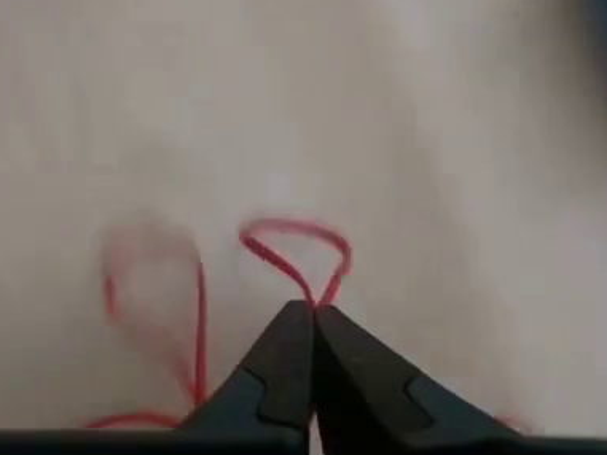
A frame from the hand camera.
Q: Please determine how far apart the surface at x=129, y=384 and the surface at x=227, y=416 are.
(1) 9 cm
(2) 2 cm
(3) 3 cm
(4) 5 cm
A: (1)
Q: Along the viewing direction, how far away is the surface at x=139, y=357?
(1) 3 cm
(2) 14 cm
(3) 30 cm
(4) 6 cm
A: (2)
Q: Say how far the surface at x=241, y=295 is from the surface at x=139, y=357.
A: 3 cm
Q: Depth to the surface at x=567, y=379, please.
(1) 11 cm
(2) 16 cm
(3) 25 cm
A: (2)
